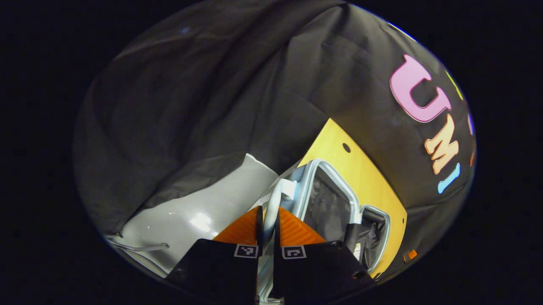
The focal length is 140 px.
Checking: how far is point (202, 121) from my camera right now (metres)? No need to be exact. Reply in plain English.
The depth of point (202, 121) is 0.46 m.

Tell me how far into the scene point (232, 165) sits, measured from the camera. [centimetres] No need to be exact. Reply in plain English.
Point (232, 165) has a depth from the camera of 91 cm.

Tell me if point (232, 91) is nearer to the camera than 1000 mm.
Yep

